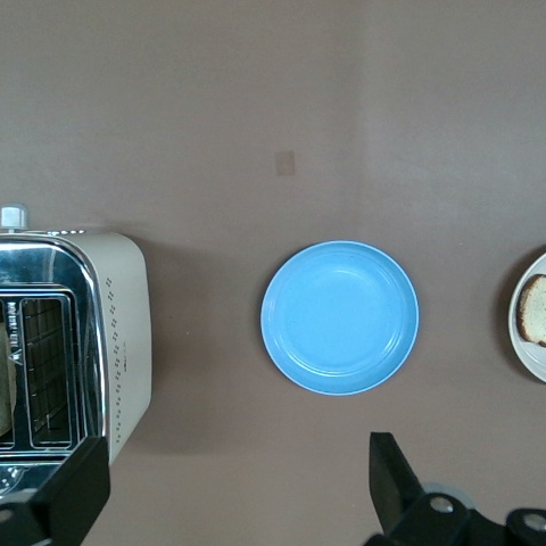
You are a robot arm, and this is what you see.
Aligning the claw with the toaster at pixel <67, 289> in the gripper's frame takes 16.6 centimetres left and 3.3 centimetres up.
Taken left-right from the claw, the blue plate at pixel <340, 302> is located 10.0 centimetres right.
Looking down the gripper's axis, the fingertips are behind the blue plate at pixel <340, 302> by 40.2 centimetres.
